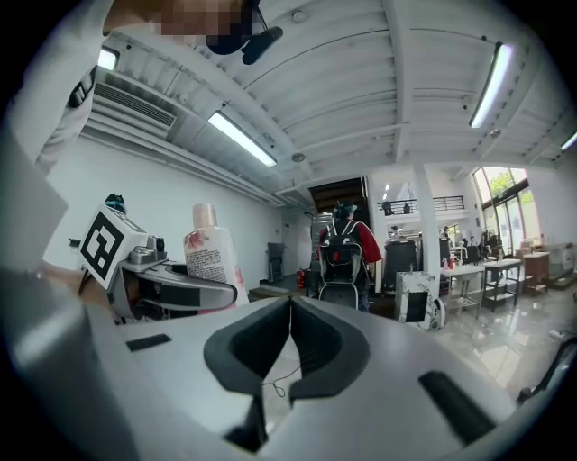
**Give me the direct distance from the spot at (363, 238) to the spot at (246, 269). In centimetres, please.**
289.6

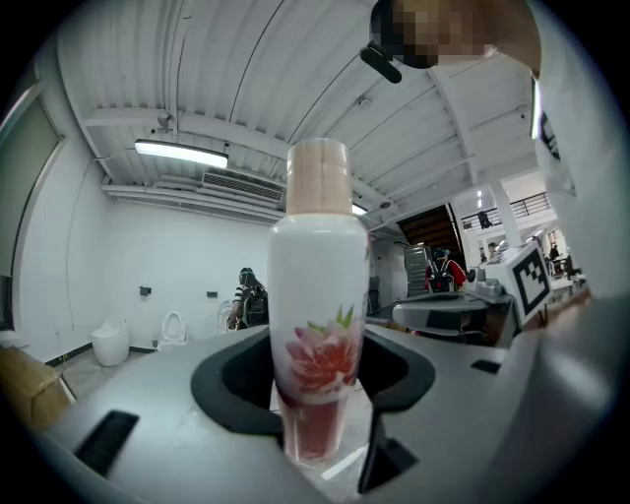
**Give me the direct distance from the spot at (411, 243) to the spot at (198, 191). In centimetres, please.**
529.5

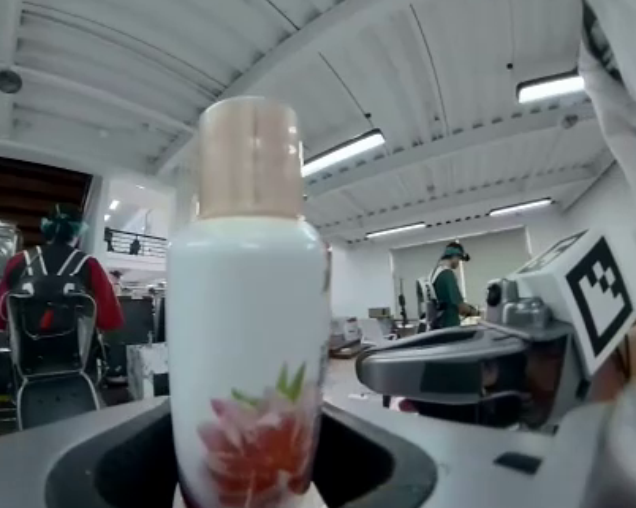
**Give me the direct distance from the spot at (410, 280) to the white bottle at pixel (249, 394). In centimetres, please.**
718.4

